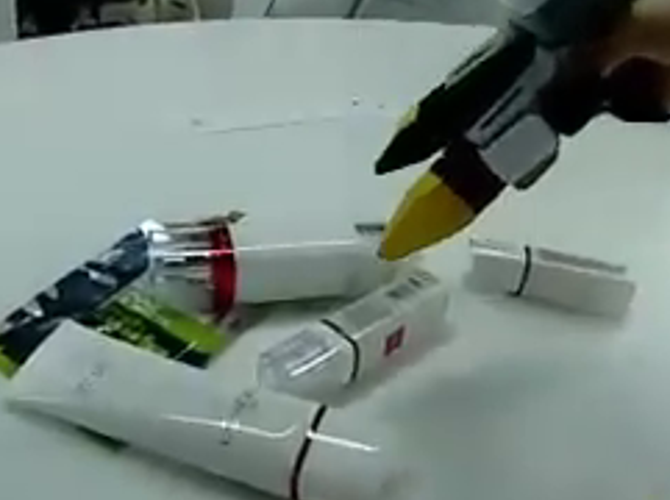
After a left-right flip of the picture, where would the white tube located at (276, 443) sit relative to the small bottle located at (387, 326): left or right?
right
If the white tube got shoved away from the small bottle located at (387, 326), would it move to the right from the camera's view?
no
